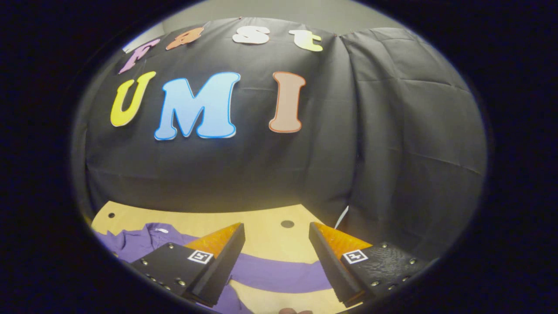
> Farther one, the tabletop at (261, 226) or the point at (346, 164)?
It would be the point at (346, 164).
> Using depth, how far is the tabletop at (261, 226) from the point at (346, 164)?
roughly 534 mm
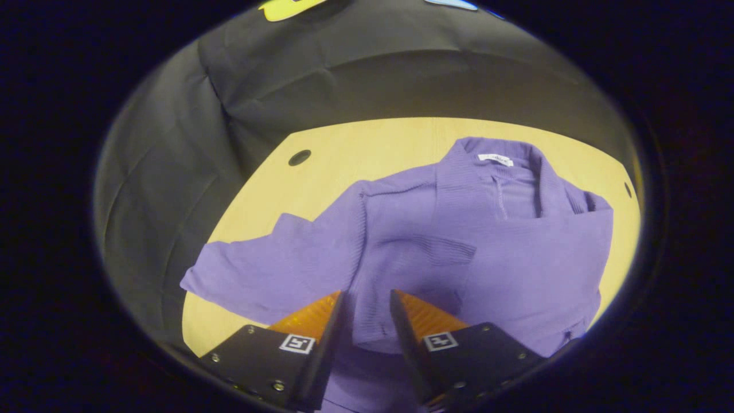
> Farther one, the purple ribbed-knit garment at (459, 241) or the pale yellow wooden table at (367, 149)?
It would be the pale yellow wooden table.
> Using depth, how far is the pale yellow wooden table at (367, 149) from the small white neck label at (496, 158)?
roughly 213 mm
